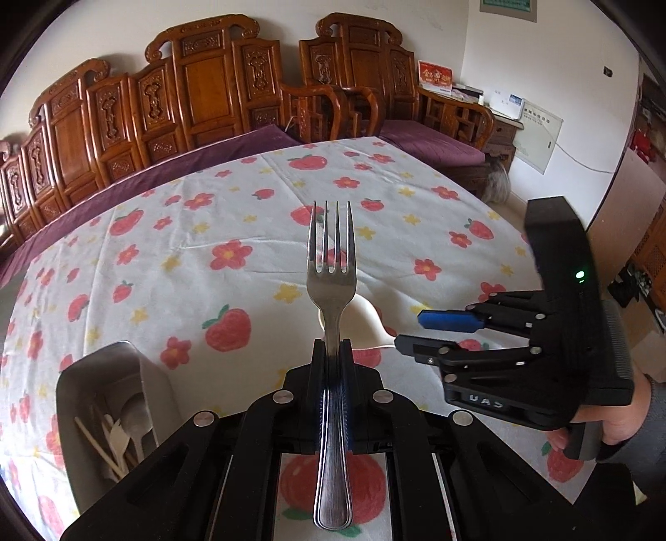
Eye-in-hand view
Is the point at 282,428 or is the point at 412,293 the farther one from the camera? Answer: the point at 412,293
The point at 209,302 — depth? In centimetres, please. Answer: approx. 25.1 cm
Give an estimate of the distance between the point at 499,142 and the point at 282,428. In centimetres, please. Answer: approx. 169.5 cm
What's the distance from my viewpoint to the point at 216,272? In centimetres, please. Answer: approx. 27.9 cm
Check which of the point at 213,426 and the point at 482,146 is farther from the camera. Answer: the point at 482,146
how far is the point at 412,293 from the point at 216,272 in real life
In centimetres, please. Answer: approx. 22.4 cm
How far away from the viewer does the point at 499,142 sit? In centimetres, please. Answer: approx. 110.9 cm
